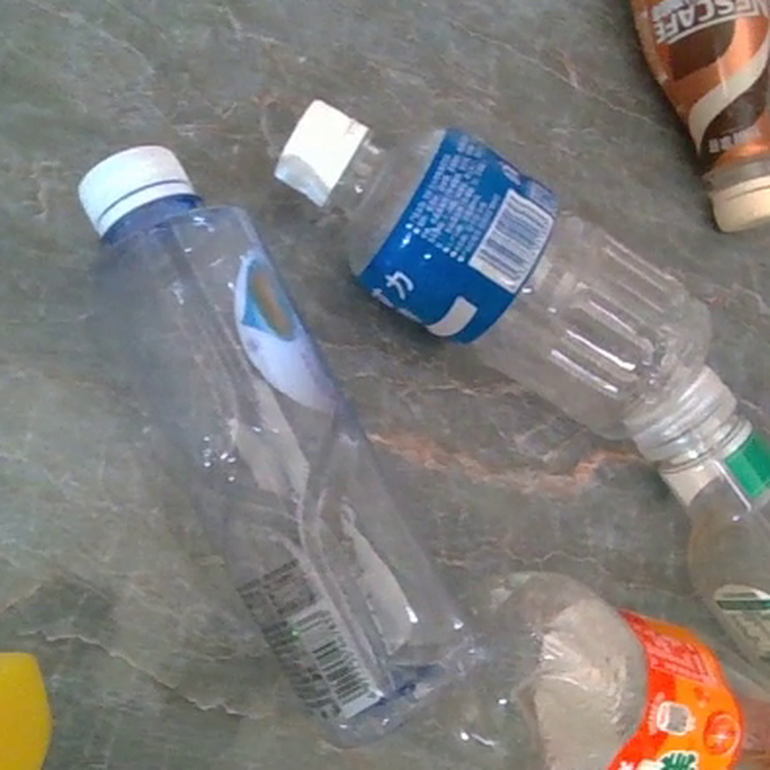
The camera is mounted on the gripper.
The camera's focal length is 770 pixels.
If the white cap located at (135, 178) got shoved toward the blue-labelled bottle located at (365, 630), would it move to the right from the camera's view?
Yes.
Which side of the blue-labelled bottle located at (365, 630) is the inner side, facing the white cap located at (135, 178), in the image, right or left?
Left.
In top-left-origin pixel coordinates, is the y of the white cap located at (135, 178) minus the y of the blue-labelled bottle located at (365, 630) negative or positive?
Negative.
